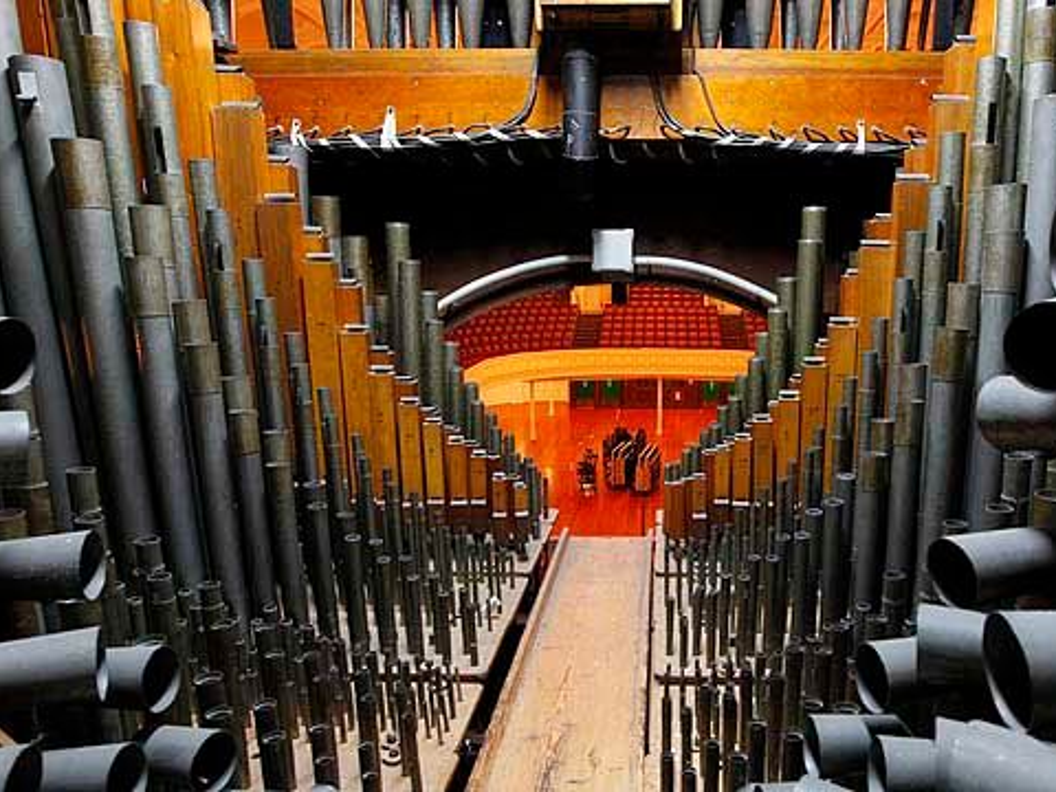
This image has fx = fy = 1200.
lens-to-gray metal pipe near (106, 337) distance (metres): 3.6
